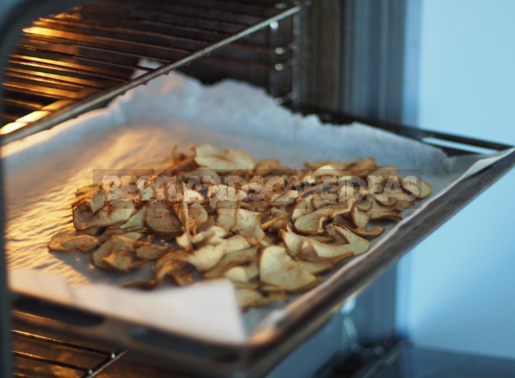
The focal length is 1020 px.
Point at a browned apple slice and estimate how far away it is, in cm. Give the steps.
Location: (122, 254)
Endpoints: (120, 235), (124, 271)
Size in the image = sqrt((124 - 120)^2 + (271 - 235)^2) = 36 px
Actual size: about 3.0 cm
Depth = focal length * actual size / size in the image = 1020 * 3.0 / 36 = 85.0 cm
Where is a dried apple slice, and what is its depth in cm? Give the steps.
Location: (214, 252)
Endpoints: (181, 260), (246, 240)
Size in the image = sqrt((246 - 181)^2 + (260 - 240)^2) = 68 px
Actual size: about 5.5 cm
Depth = focal length * actual size / size in the image = 1020 * 5.5 / 68 = 82.5 cm
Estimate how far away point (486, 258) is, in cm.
118.8
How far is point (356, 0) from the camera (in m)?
1.153
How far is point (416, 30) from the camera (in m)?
1.138
